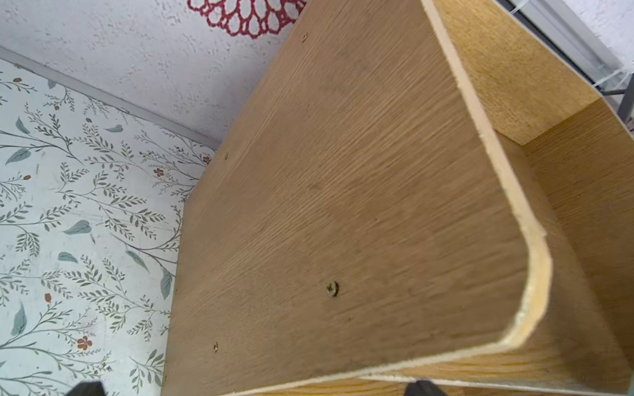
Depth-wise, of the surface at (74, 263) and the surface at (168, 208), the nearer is the surface at (74, 263).
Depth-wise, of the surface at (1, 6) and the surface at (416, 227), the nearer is the surface at (416, 227).
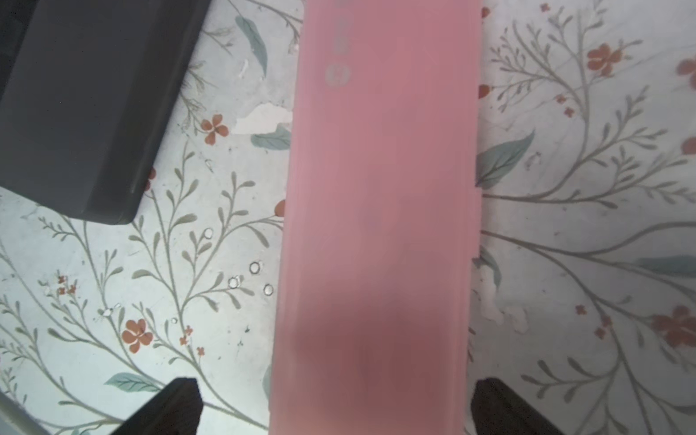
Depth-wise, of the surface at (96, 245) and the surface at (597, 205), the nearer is the surface at (597, 205).
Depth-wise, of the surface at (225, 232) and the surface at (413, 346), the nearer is the surface at (413, 346).
